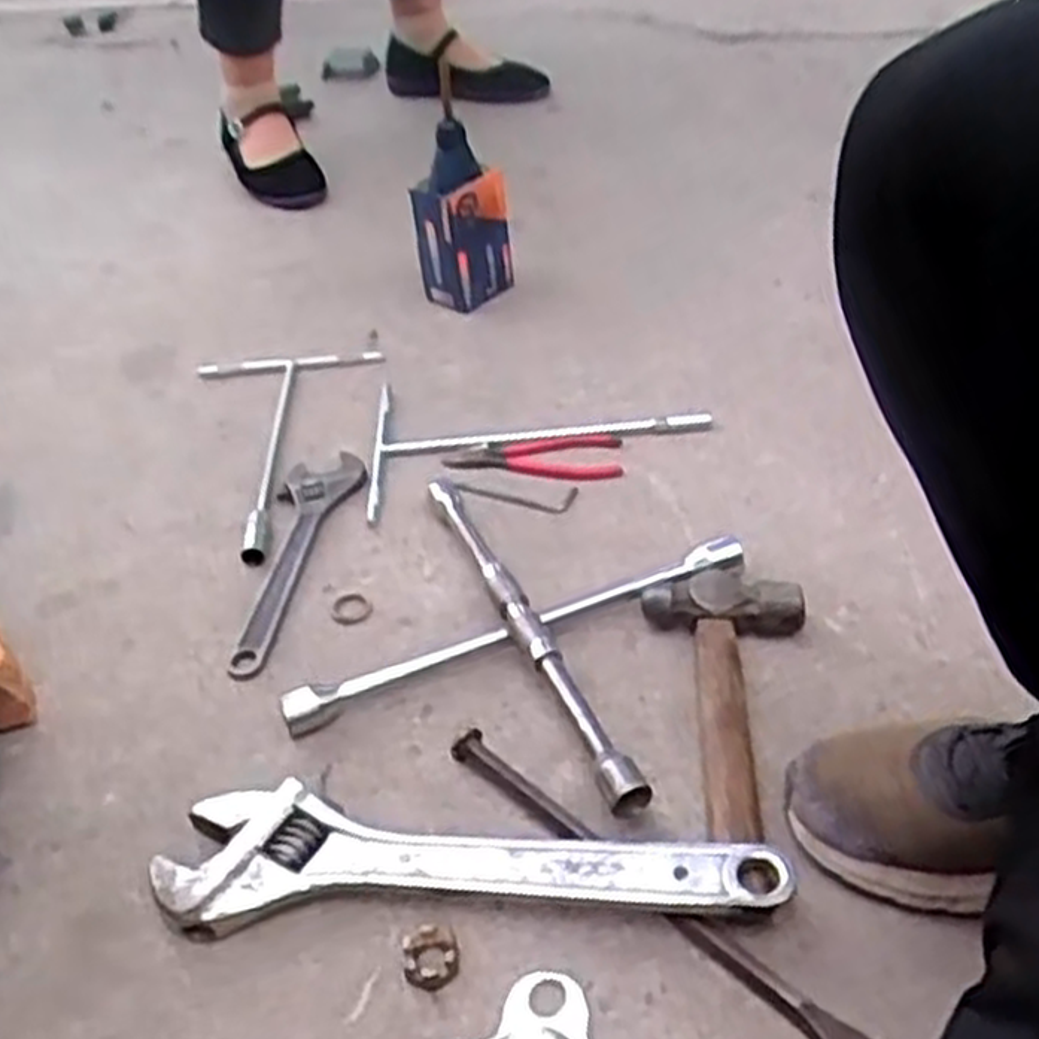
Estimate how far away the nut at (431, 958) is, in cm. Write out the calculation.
Edge pixels: (431, 924), (431, 992)
Actual size across the view ≈ 3.7 cm
Apparent size = 992 - 924 = 68 px
Focal length ≈ 1130 px
Distance from the camera = focal length × actual size / apparent size = 1130 × 3.7 / 68 = 61.5 cm
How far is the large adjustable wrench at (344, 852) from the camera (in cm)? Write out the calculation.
Edge pixels: (147, 872), (773, 848)
Actual size across the view ≈ 36.0 cm
Apparent size = √((773 - 147)² + (872 - 848)²) = 626 px
Distance from the camera = focal length × actual size / apparent size = 1130 × 36.0 / 626 = 65.0 cm
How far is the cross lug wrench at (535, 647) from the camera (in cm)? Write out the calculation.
Edge pixels: (278, 702), (653, 793)
Actual size across the view ≈ 26.8 cm
Apparent size = √((653 - 278)² + (793 - 702)²) = 386 px
Distance from the camera = focal length × actual size / apparent size = 1130 × 26.8 / 386 = 78.5 cm
